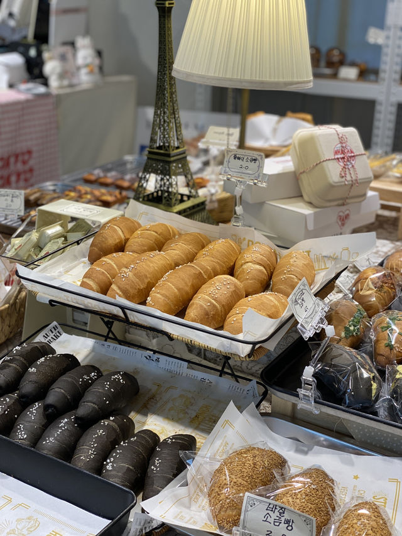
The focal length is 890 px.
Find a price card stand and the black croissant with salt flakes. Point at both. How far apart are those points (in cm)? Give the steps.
Price card stand: pixel (243, 175), depth ~ 140.4 cm
Black croissant with salt flakes: pixel (166, 463), depth ~ 111.2 cm
Difference across the image ~ 40.5 cm
Depth difference = 140.4 - 111.2 = 29.2 cm
Distance = sqrt(difference across the image**2 + depth difference**2) = sqrt(40.5**2 + 29.2**2) = 49.9 cm
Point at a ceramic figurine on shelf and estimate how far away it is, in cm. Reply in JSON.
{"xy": [86, 60], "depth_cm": 325.2}
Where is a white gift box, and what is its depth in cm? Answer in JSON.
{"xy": [308, 217], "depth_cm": 148.6}
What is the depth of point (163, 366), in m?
1.310
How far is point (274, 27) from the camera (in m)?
1.268
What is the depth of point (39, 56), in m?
3.225
